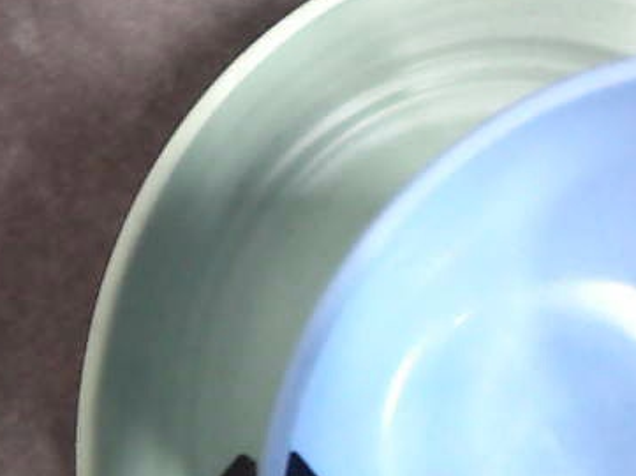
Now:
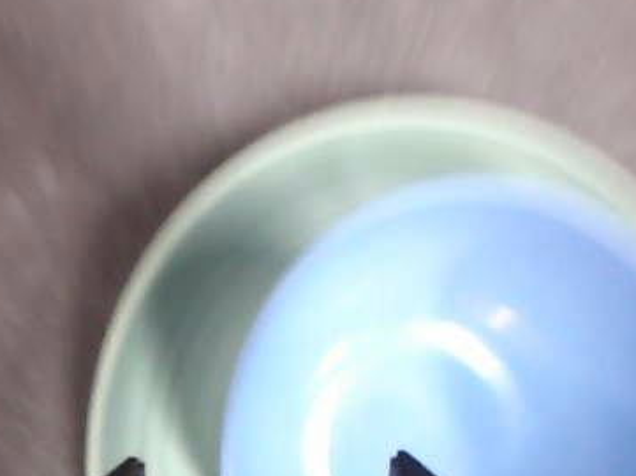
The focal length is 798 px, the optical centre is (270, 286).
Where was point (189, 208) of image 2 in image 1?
[232, 66]
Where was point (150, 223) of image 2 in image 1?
[172, 98]
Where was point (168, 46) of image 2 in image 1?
out of view
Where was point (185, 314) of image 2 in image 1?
[224, 228]
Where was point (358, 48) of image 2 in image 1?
out of view
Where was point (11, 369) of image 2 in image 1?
out of view
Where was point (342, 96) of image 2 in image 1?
out of view
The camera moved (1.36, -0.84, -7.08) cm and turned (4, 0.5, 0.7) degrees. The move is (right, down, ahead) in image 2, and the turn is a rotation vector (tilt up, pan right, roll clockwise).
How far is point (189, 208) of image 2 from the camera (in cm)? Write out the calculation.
In image 1: (232, 66)
Lens distortion: small
Corrected for the turn = (232, 66) rotated by (-4, -0.5, -0.7) degrees = (223, 125)
Parallax in y = 125 − 208 = -83 px
Pixels from centre = 125 − 286 = -161 px
Depth = (focal length × move down − pixels from centre × move ahead) / parallax = (798 × (-0.84) − (-161) × (-7.08)) / (-83) = (-670.32 − 1139.88) / (-83) = -1810.2 / (-83) = 21.8 cm
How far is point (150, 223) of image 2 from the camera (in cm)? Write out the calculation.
In image 1: (172, 98)
Lens distortion: small
Corrected for the turn = (172, 98) rotated by (-4, -0.5, -0.7) degrees = (164, 157)
Parallax in y = 157 − 223 = -66 px
Pixels from centre = 157 − 286 = -129 px
Depth = (focal length × move down − pixels from centre × move ahead) / parallax = (798 × (-0.84) − (-129) × (-7.08)) / (-66) = (-670.32 − 913.32) / (-66) = -1583.64 / (-66) = 24.0 cm
